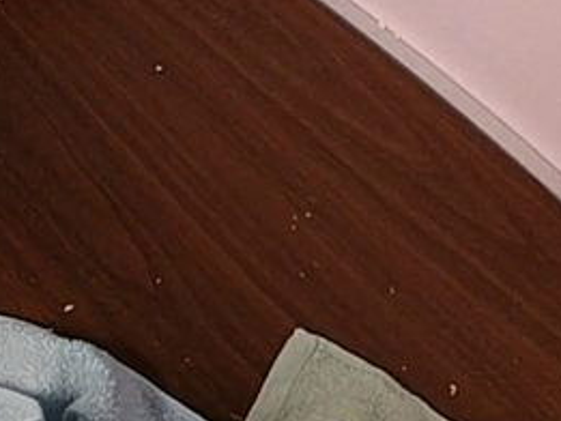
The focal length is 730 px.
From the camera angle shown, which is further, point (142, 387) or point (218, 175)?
point (218, 175)

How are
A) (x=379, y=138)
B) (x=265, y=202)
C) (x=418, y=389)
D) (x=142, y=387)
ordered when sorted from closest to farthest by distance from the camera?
(x=142, y=387), (x=418, y=389), (x=265, y=202), (x=379, y=138)

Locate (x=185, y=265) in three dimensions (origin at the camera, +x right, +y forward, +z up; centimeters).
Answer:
(-5.4, 41.7, -3.2)

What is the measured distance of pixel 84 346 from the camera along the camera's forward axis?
36.6cm

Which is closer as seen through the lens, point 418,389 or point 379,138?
point 418,389

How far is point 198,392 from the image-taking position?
38.3 cm

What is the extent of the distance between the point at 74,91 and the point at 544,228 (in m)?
0.327

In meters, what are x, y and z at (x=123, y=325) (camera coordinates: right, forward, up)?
(-0.086, 0.394, -0.064)

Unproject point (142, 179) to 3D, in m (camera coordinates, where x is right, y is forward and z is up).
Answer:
(-0.084, 0.439, 0.019)

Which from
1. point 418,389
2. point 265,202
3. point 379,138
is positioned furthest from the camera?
point 379,138

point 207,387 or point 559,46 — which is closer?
point 207,387

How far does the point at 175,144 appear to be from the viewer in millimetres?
454

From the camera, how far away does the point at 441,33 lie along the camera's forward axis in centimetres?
51.2

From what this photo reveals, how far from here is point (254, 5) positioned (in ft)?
1.715

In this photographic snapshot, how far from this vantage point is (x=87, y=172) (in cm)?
43.5

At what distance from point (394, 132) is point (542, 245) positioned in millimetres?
126

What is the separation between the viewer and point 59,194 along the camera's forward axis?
16.72 inches

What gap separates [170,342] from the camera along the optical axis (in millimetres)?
394

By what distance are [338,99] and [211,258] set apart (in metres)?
0.148

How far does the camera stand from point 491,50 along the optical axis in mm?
490

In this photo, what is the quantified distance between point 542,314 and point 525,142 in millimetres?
135

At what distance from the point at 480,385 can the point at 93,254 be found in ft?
0.785

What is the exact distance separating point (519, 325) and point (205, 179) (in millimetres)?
215
